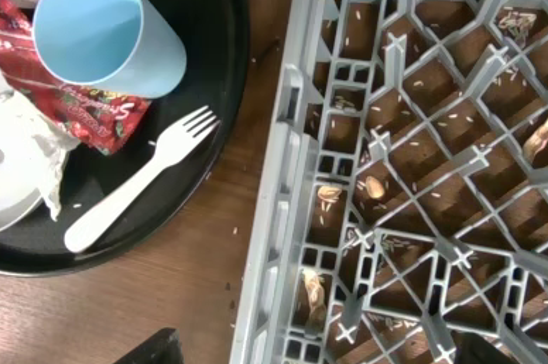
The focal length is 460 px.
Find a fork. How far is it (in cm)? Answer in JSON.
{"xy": [188, 131], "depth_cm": 35.3}
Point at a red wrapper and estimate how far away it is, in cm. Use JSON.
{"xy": [99, 114], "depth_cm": 35.3}
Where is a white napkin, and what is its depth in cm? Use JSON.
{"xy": [19, 130], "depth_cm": 36.5}
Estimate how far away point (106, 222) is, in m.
0.363
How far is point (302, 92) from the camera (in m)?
0.270
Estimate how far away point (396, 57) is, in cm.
26.7
